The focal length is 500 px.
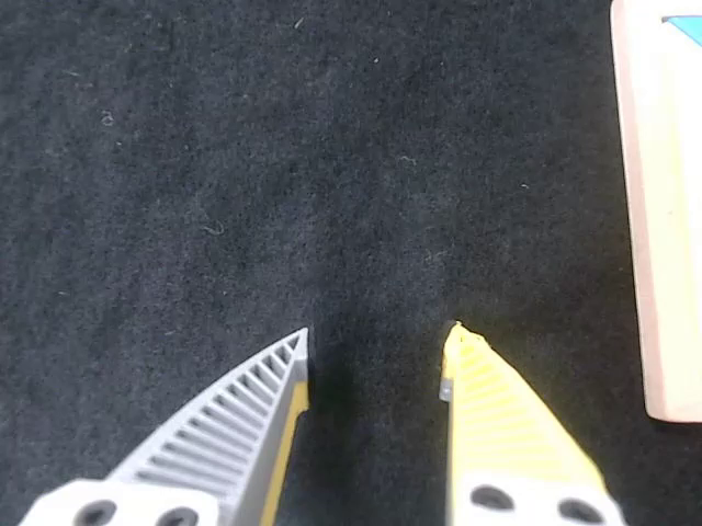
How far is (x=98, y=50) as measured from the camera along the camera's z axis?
5.99 inches

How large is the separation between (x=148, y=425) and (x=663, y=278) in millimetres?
143

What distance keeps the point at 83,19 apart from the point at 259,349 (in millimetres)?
115

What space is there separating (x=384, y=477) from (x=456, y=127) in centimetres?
10.0

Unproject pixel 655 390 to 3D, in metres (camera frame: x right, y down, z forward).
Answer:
(0.082, 0.035, 0.131)

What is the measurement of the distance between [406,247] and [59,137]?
0.11 metres

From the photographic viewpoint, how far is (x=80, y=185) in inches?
5.79

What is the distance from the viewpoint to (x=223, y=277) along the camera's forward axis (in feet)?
0.47

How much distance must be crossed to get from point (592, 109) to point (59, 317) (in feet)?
0.54

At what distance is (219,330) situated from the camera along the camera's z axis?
141 mm

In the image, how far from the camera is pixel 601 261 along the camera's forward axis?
0.14 m

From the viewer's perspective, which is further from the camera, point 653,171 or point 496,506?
point 653,171

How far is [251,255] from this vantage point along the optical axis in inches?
5.62

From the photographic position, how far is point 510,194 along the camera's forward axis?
0.14 m

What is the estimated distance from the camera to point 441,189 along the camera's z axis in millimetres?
143

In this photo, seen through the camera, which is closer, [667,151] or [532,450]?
[532,450]

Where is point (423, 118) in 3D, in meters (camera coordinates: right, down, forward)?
(0.025, -0.040, 0.145)

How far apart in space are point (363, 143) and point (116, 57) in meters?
0.08

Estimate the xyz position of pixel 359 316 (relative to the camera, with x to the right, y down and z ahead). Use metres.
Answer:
(0.006, 0.017, 0.140)

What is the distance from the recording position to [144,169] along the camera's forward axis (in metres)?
0.15

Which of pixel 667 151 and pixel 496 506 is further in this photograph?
pixel 667 151
